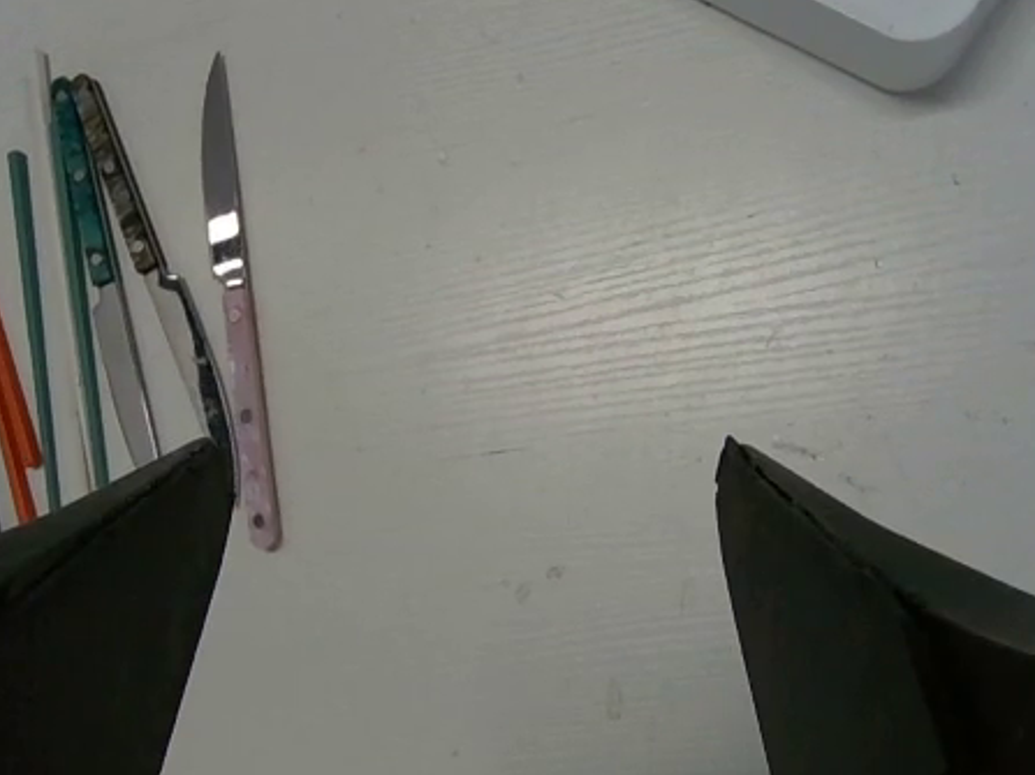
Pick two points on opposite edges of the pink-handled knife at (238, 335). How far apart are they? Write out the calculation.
Real span ≈ 22.2 cm
Edges: (208, 83), (264, 549)
Apparent span = sqrt((264 - 208)^2 + (549 - 83)^2) = 469 px
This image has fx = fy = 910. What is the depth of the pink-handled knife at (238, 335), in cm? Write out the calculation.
Depth = focal length * real span / apparent span = 910 * 22.2 / 469 = 43.1 cm
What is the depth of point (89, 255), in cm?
43.6
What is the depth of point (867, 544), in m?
0.10
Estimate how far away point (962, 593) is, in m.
0.09
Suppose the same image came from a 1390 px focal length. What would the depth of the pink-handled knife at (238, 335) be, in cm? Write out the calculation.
Depth = focal length * real span / apparent span = 1390 * 22.2 / 469 = 65.8 cm
